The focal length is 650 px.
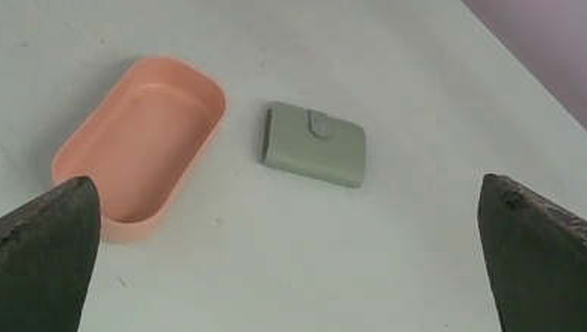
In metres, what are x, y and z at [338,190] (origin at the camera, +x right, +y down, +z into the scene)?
(0.046, 0.024, 0.667)

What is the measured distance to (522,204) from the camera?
0.122 metres

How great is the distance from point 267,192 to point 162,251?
0.122 m

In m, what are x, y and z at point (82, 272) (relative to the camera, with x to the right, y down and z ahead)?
(-0.044, 0.022, 0.137)

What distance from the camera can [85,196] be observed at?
13.9 centimetres

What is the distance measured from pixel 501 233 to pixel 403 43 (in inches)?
28.54

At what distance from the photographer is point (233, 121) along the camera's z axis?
2.195 ft

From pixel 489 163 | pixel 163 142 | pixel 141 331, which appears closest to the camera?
pixel 141 331

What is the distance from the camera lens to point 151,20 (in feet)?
2.324

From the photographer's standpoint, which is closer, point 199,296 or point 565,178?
point 199,296

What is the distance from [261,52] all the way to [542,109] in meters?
0.388

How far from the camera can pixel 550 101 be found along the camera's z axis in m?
0.865

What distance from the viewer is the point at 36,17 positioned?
0.660 metres

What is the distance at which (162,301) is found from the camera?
54.6 cm

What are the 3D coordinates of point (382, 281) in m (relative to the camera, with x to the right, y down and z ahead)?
(0.085, 0.108, 0.627)

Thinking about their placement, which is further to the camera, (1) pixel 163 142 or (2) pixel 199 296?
(1) pixel 163 142

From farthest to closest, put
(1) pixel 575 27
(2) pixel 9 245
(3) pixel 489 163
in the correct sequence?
1. (1) pixel 575 27
2. (3) pixel 489 163
3. (2) pixel 9 245

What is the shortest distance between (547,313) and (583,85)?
0.894 meters

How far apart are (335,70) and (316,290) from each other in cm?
28.1

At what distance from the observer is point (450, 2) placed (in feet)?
3.007

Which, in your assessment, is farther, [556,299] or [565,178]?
[565,178]

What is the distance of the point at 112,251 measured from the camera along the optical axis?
1.815 feet

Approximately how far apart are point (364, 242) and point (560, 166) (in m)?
0.313
